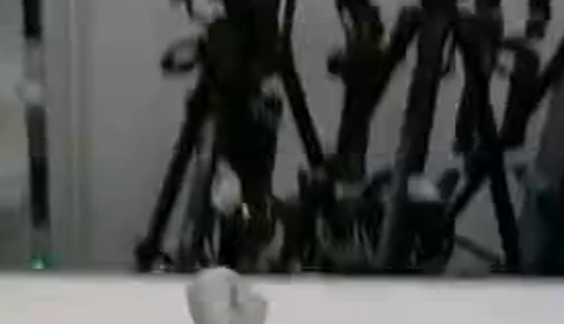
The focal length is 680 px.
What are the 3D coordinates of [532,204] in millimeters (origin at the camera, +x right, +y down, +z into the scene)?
(409, 73, 1178)

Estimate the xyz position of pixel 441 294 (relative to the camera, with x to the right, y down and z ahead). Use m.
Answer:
(0.089, 0.075, 0.390)

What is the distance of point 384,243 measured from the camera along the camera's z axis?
960 millimetres

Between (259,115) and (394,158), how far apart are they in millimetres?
277

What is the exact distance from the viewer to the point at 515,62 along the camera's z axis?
1.157 meters

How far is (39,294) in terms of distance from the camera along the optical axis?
34.3 centimetres

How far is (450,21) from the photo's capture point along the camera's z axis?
940mm

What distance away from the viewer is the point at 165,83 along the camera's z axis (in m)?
1.232

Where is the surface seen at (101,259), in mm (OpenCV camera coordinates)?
(-352, 188, 1279)

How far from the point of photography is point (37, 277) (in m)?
0.358

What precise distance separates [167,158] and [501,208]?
585 millimetres

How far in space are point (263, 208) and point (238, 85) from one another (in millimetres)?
149

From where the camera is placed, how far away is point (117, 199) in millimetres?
1271

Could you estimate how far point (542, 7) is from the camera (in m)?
1.177

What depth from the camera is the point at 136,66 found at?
122.5 centimetres
